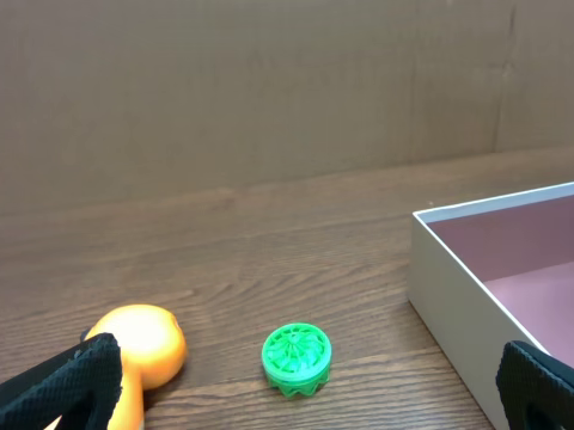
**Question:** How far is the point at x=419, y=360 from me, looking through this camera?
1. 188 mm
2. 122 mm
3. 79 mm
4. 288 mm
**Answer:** 4

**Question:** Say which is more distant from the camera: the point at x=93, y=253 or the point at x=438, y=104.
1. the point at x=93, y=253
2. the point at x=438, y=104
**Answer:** 2

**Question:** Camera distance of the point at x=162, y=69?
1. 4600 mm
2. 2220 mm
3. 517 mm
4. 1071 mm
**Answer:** 3

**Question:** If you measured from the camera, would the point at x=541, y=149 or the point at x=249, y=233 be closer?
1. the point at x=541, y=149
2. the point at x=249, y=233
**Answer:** 2

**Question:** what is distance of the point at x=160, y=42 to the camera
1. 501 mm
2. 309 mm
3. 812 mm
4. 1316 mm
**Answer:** 1

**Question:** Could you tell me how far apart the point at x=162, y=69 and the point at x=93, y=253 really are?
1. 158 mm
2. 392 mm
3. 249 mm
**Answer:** 3

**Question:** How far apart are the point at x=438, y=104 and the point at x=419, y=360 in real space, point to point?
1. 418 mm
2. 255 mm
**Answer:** 1

